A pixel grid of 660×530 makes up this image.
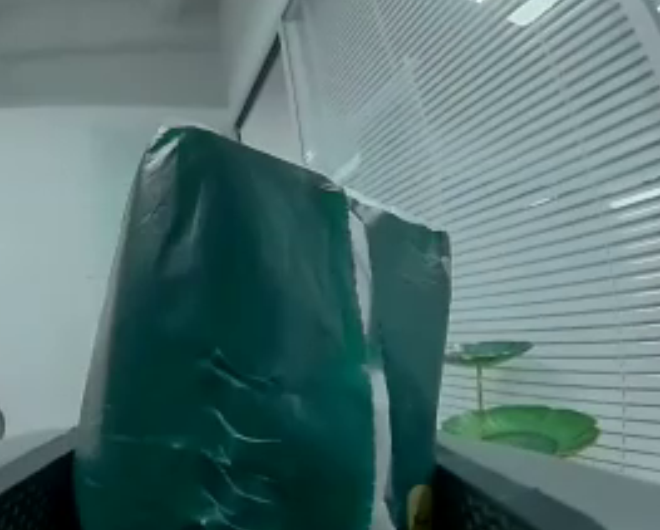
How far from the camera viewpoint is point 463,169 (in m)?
0.82

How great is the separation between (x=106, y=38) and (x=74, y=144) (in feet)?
3.10

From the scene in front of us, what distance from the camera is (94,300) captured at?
1842 mm

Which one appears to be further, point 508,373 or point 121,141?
point 121,141

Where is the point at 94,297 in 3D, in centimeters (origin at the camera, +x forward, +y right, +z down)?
(184.5, -130.2, 19.9)

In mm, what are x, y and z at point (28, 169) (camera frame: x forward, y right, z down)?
(1750, -1761, -566)

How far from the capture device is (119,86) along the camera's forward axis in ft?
6.94

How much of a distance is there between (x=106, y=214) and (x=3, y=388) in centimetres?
116.6

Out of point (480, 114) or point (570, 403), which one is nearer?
point (570, 403)

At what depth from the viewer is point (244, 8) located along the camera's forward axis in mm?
1993

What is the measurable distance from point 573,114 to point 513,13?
9.65 inches

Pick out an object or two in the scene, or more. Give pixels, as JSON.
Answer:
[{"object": "packet", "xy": [244, 481]}]

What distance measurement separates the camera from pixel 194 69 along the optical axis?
95.03 inches

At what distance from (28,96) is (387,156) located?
2350mm

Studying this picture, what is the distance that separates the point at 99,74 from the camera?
2.07m

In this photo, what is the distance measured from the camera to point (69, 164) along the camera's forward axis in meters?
1.87

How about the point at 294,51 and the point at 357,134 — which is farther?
the point at 294,51

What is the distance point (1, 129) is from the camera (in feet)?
5.55
